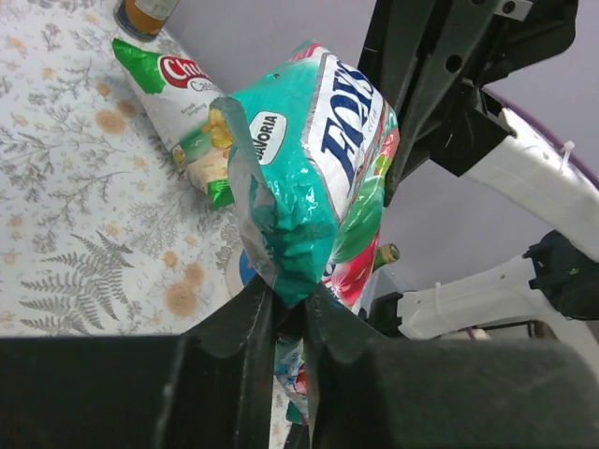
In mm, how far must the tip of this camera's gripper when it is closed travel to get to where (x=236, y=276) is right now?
385

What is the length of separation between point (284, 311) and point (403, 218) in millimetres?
736

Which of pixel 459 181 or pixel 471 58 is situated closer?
pixel 471 58

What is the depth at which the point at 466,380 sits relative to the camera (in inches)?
1.22

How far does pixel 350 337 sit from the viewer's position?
0.077m

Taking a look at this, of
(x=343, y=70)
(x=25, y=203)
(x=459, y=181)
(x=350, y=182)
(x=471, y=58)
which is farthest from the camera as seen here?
(x=459, y=181)

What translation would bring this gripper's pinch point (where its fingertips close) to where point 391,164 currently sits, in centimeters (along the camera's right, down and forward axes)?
(5.1, -5.0, 3.3)

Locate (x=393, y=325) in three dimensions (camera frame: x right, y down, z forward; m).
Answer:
(0.153, 0.147, 0.554)

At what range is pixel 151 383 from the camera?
3.1 cm

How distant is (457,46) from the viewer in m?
0.188

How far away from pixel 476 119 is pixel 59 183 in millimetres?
443

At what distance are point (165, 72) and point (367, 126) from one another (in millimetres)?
452

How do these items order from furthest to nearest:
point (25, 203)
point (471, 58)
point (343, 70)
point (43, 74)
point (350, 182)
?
point (43, 74), point (25, 203), point (471, 58), point (343, 70), point (350, 182)

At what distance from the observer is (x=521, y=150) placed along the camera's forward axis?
308mm

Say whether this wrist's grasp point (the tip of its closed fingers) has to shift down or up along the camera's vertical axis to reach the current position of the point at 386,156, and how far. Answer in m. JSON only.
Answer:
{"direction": "up", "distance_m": 0.049}

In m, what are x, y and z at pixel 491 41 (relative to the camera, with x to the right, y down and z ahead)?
(0.116, -0.108, 0.211)

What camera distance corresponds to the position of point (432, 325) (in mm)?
515

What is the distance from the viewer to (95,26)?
55.6cm

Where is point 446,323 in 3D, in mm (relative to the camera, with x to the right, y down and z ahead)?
(214, 132, 504)

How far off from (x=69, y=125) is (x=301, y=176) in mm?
477

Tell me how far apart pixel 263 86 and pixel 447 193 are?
697 mm

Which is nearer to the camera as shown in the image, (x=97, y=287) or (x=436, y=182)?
(x=97, y=287)

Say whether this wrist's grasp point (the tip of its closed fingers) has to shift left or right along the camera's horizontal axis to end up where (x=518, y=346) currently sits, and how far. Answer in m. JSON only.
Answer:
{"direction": "right", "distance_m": 0.022}

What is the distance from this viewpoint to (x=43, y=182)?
1.360ft

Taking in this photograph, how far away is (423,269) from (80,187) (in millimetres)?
729

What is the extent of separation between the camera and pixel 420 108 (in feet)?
0.619

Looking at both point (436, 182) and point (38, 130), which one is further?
point (436, 182)
